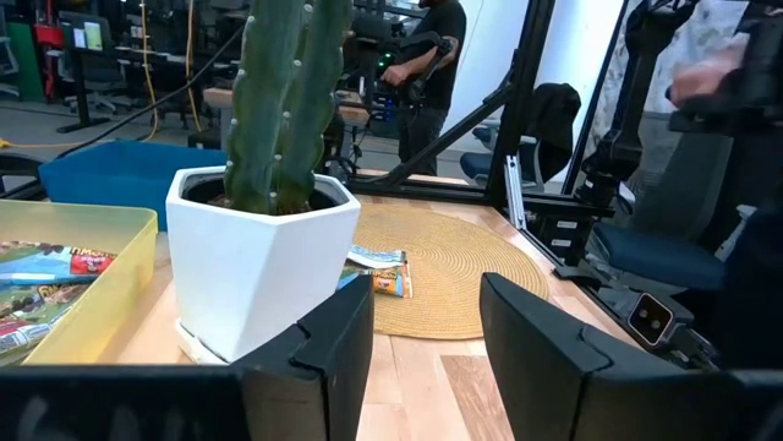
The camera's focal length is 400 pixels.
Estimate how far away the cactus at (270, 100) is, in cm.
25.9
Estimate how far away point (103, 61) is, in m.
3.589
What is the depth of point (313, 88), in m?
0.269
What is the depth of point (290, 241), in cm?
26.8
